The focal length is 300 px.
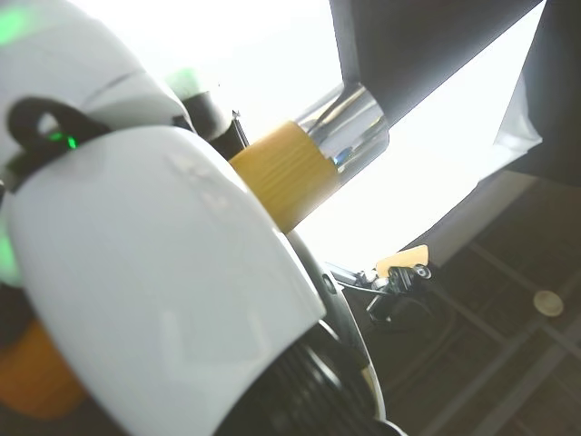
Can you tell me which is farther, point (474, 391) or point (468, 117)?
point (474, 391)

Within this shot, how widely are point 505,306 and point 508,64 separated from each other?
1769mm

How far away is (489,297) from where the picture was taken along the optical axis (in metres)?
1.854

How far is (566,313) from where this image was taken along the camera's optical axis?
1.715 meters

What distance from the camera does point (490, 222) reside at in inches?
76.85

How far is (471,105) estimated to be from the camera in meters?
0.482

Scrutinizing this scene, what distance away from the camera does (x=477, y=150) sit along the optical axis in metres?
0.596

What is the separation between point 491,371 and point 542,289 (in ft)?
1.961

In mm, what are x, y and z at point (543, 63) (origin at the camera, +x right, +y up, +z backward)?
(407, 305, -491)

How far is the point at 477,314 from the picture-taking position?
1.845 meters

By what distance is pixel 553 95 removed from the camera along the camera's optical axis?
0.541m

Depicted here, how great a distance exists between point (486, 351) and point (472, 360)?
0.098 meters

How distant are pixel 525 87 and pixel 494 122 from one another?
0.250 ft

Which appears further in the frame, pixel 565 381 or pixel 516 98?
pixel 565 381

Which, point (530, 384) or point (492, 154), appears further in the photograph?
point (530, 384)

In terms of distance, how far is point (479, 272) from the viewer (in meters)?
1.913

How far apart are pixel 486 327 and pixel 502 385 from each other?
32.8 cm

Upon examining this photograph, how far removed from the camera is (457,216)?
6.553ft

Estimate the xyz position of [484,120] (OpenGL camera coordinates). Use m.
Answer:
(0.332, 0.226, -0.533)

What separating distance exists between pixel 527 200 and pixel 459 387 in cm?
128.4

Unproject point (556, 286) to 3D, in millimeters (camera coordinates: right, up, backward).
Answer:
(1546, -256, -1773)
